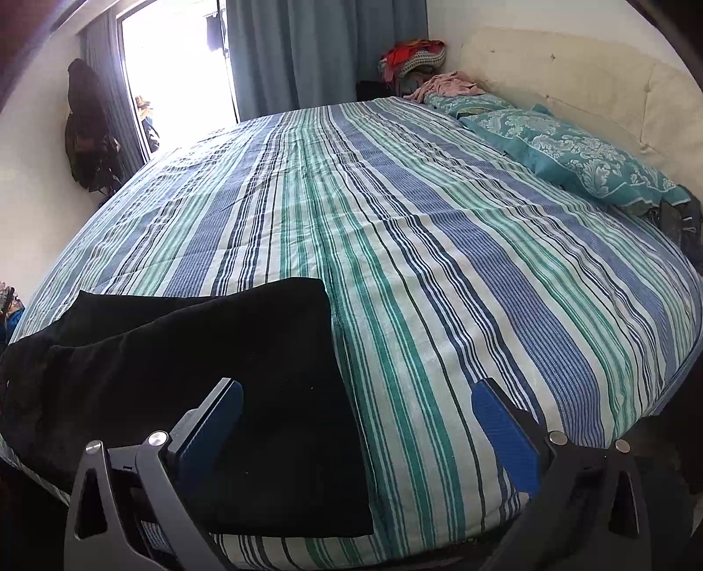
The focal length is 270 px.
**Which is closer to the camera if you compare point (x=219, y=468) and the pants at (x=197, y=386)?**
Point (x=219, y=468).

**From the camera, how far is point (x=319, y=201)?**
~38.0 cm.

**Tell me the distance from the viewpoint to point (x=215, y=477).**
~12.4 cm.

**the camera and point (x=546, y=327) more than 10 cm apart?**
Yes.

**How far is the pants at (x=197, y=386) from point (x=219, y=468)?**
~5.9 cm.

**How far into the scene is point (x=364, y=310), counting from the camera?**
~22.1 cm.

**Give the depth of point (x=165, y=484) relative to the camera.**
~4.3 cm.

